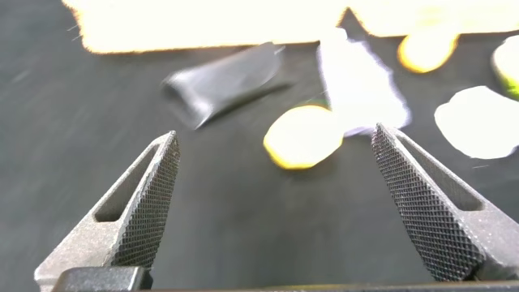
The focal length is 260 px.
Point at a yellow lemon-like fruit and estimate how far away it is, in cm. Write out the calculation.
Position in the image: (303, 137)
Edge pixels: (287, 111), (318, 161)
Apparent span = √((318 - 287)² + (161 - 111)²) = 59 px
Physical span ≈ 6.6 cm
Distance from the camera = focal length · physical span / apparent span = 260 · 6.6 / 59 = 29.1 cm
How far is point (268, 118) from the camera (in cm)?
34.5
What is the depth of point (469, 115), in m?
0.391
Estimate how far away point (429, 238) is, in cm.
8.5
